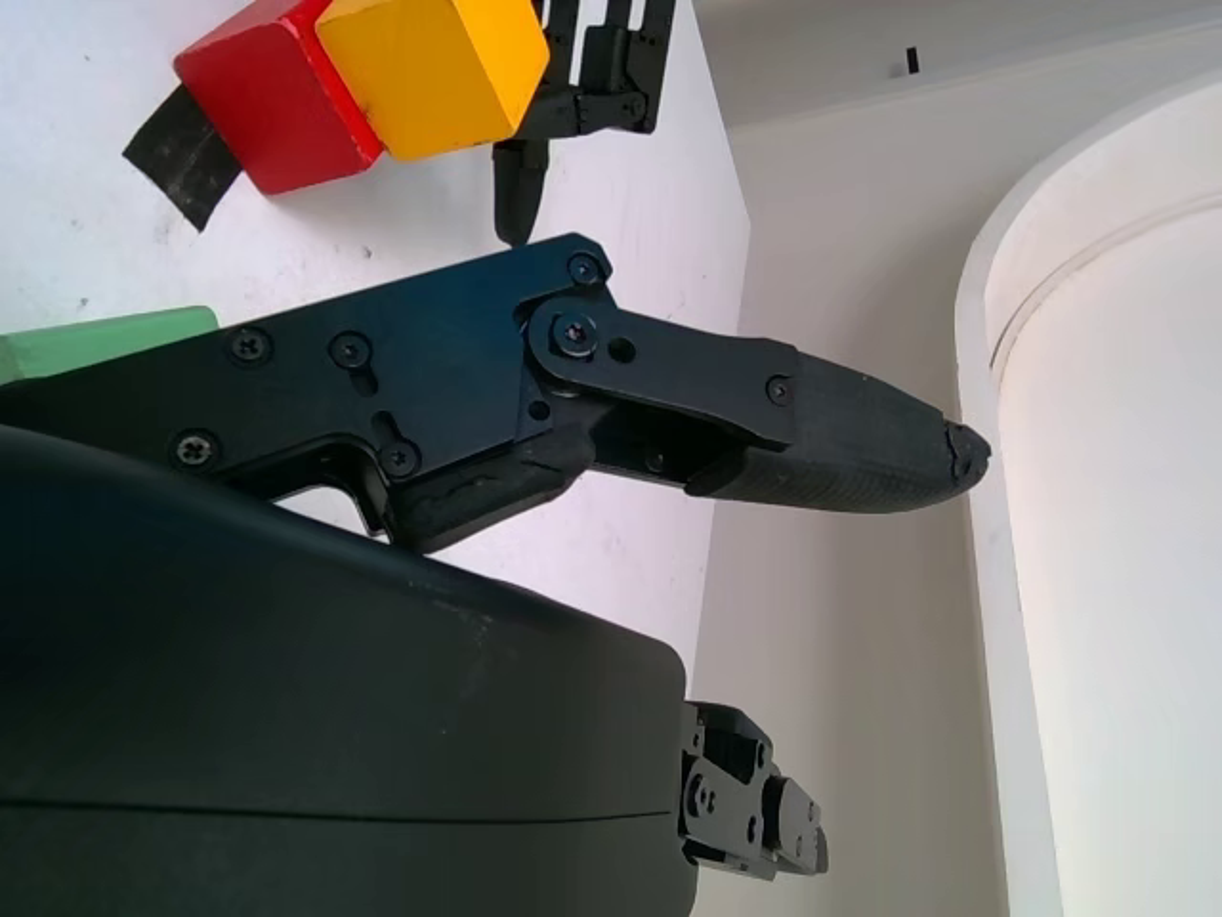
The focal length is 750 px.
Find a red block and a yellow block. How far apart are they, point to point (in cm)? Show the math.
Red block: pixel (260, 75), depth ≈ 22.1 cm
Yellow block: pixel (443, 75), depth ≈ 21.8 cm
Difference across the image ≈ 5.6 cm
Depth difference = 22.1 − 21.8 = 0.3 cm
Straight-line distance = √(difference across the image² + depth difference²) = √(5.6² + 0.3²) = 5.6 cm
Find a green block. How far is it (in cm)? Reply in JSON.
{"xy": [48, 352], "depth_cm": 15.0}
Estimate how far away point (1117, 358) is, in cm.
85.5
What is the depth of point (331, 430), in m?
0.077
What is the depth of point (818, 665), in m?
0.697
